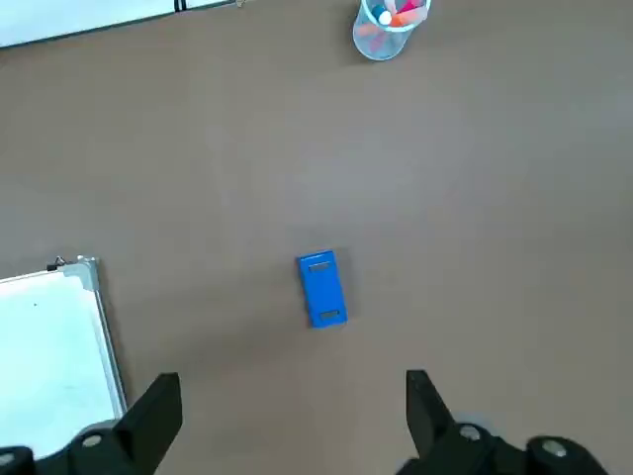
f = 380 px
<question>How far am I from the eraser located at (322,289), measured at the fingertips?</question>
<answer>approx 40.3 cm</answer>
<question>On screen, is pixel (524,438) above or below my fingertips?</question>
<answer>below</answer>
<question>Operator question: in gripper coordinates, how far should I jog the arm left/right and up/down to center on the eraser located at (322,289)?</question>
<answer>right: 1.4 cm; down: 6.5 cm</answer>
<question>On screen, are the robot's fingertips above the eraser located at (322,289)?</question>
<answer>no</answer>
